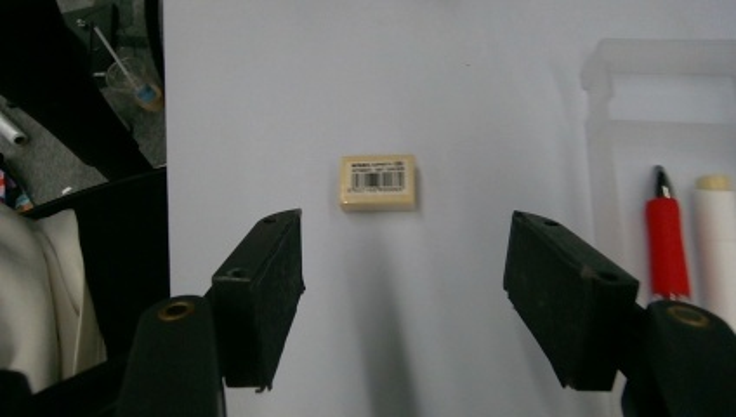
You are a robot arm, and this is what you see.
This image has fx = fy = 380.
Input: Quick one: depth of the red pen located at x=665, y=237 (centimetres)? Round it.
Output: That's 15 centimetres.
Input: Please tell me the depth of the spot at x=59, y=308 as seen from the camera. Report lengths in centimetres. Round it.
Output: The spot at x=59, y=308 sits about 24 centimetres away.
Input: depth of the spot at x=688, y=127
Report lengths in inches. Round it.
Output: 7 inches.
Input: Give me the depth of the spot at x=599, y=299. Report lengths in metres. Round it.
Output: About 0.07 metres from the camera.
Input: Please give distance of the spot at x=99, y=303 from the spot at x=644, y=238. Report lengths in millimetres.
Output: Looks like 332 millimetres.
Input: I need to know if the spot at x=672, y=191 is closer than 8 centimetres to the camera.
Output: Nope.
